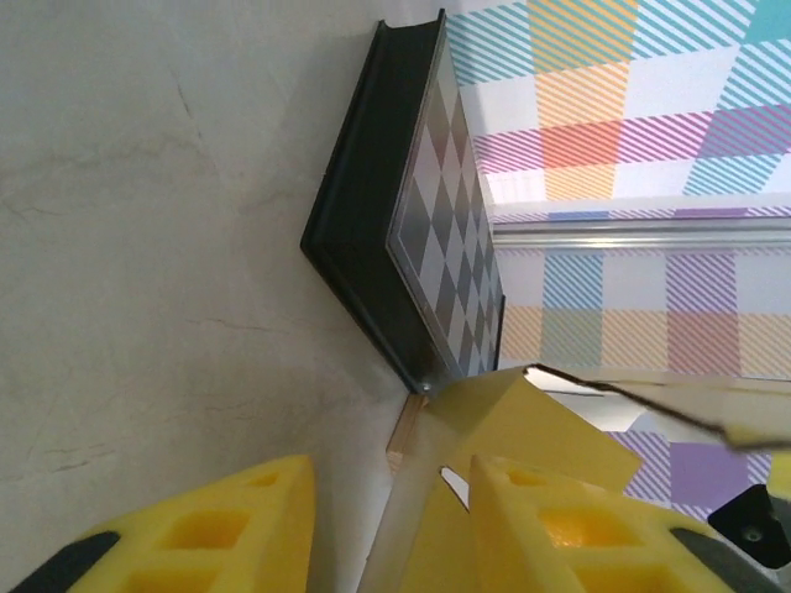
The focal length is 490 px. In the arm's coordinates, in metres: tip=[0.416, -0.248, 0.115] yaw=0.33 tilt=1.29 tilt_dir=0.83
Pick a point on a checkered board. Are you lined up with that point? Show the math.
Checkered board: at (440, 247)
Where the gripper would land, going straight down: (52, 442)
Offset right in the image: about 0.213 m
Offset up in the image: about 0.072 m
Image right, in the arm's axes = (cos(yaw), sin(yaw)) = (cos(0.33), sin(0.33)) = (0.946, 0.324)
Image up, in the arm's axes = (-sin(yaw), cos(yaw)) = (-0.324, 0.946)
Move = offset right * image right + offset up * image up = 0.213 * (0.946, 0.324) + 0.072 * (-0.324, 0.946) = (0.178, 0.137) m
Target = tip + move = (0.416, -0.248) + (0.178, 0.137) = (0.594, -0.111) m
Length of the move = sqrt(0.178^2 + 0.137^2) = 0.225 m
Lined up (within 0.02 m)? 0.225 >= 0.02, so no
